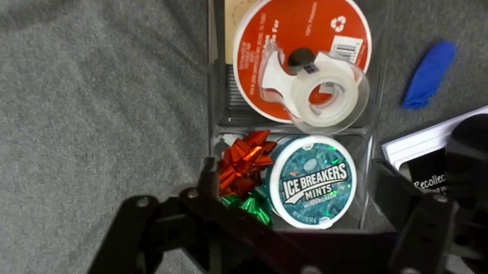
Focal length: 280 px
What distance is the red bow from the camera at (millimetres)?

Maybe 223 millimetres.

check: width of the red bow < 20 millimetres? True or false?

False

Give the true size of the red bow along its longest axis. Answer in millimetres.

65 millimetres, roughly.

